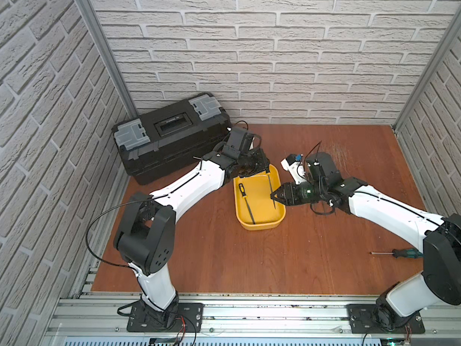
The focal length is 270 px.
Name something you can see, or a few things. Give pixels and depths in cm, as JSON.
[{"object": "black plastic toolbox", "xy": [150, 147], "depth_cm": 92.9}]
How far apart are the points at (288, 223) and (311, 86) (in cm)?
55.8
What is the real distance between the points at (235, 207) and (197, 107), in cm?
41.5
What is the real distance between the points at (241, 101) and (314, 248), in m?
0.66
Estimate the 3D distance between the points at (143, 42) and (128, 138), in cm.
34.6
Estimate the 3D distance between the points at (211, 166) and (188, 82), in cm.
59.8
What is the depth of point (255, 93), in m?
1.15
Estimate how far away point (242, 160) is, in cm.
74.5
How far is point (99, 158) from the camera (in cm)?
96.8
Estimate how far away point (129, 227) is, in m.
0.49
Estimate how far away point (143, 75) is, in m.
1.08
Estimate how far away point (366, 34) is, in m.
0.95
